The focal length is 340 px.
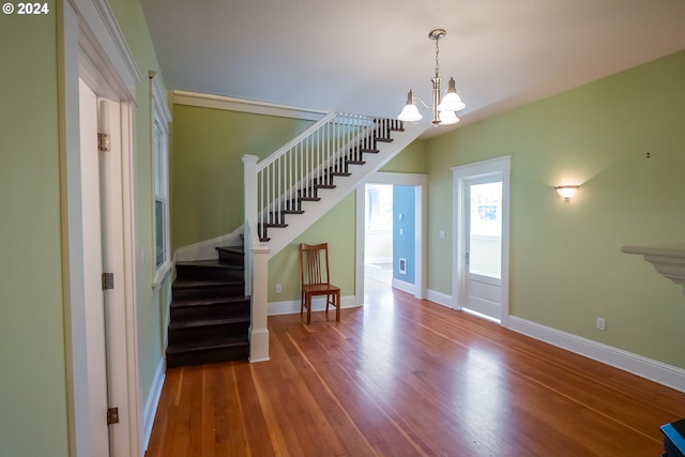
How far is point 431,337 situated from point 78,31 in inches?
158

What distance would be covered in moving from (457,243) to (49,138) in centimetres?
501

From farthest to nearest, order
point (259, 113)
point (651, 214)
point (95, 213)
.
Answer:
point (259, 113), point (651, 214), point (95, 213)

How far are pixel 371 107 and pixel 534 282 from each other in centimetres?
289

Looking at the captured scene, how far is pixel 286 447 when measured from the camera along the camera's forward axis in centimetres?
211

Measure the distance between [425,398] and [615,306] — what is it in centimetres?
215

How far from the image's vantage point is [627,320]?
3.19 m

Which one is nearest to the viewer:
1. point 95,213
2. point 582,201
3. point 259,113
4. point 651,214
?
point 95,213

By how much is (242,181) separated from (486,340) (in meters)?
3.80

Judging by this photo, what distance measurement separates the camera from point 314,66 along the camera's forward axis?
304 cm

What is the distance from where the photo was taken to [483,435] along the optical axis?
2236mm

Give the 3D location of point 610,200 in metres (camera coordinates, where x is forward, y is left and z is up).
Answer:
(3.30, -2.60, 0.27)

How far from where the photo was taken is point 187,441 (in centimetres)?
216

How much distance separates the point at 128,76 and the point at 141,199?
28.9 inches

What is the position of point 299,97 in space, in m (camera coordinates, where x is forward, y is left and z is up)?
(3.83, 0.49, 1.47)

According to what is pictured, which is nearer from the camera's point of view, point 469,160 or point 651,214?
point 651,214

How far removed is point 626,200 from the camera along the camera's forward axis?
10.4 feet

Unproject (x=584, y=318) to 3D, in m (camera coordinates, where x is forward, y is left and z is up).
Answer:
(3.54, -2.52, -0.94)

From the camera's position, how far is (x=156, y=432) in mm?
2242

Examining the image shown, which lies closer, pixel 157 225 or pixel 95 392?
pixel 95 392

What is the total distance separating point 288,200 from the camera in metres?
4.66

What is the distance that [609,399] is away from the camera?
266 centimetres

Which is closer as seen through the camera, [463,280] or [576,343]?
[576,343]
